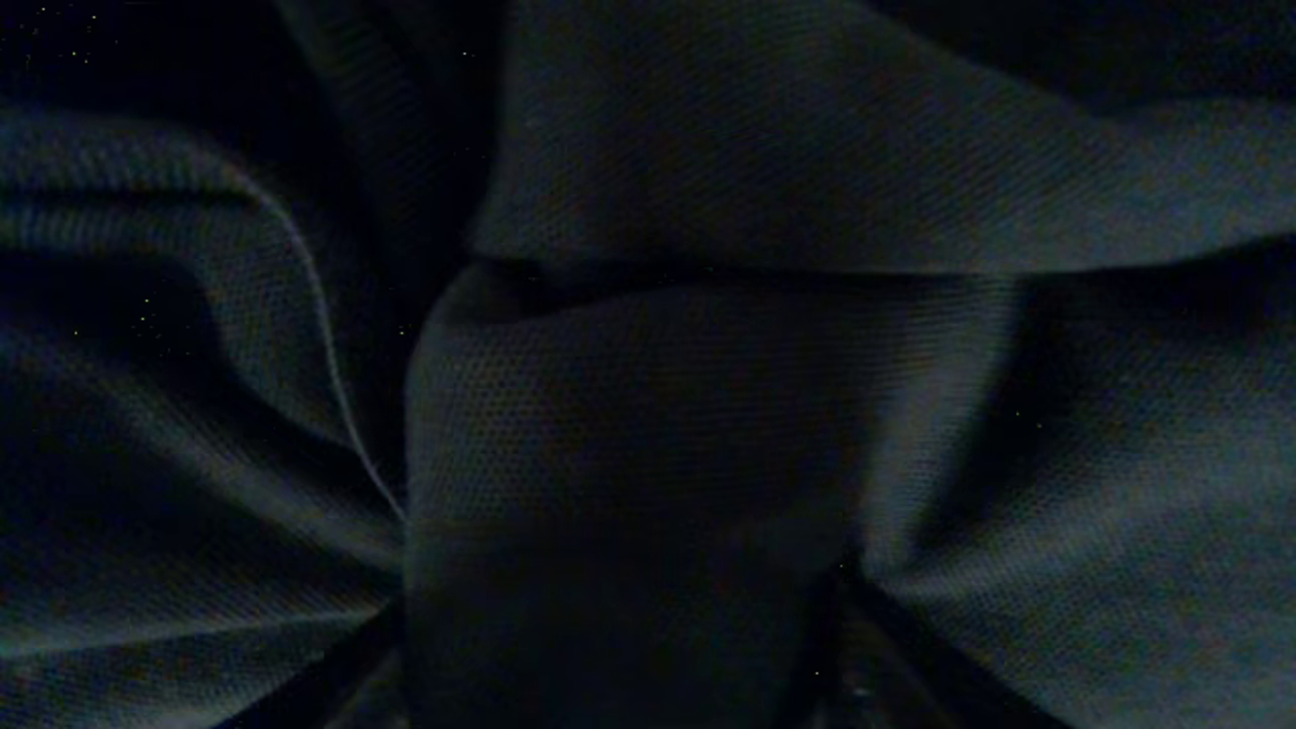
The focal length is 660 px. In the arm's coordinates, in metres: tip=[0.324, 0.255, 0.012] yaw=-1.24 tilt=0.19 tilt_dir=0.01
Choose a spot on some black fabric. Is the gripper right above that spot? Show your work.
Black fabric: at (478, 474)
Where the gripper would land: (640, 603)
Error right in the picture ~ -0.019 m
Error up in the picture ~ 0.025 m
Picture right, in the arm's axes = (cos(yaw), sin(yaw)) = (cos(-1.24), sin(-1.24)) = (0.325, -0.946)
Picture up, in the arm's axes = (-sin(yaw), cos(yaw)) = (0.946, 0.325)
Move = error right * picture right + error up * picture up = -0.019 * (0.325, -0.946) + 0.025 * (0.946, 0.325) = (0.017, 0.026) m
Target = tip + move = (0.324, 0.255) + (0.017, 0.026) = (0.341, 0.281) m
Length of the move = sqrt(0.017**2 + 0.026**2) = 0.031 m
Lined up (within 0.02 m)? 0.031 >= 0.02, so no
